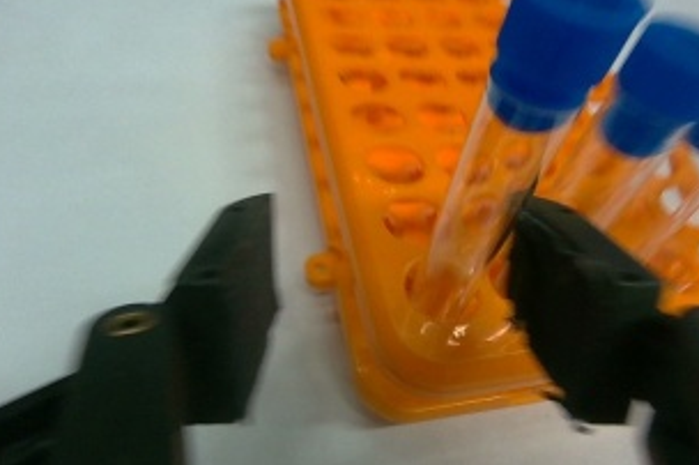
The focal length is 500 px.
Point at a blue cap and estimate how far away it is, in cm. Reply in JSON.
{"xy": [578, 5], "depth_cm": 5.4}
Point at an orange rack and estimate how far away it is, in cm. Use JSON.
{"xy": [392, 5], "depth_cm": 22.5}
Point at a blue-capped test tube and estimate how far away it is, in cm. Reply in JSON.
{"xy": [677, 72], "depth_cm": 7.5}
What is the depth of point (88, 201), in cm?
19.2
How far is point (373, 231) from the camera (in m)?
0.134
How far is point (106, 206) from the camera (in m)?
0.191
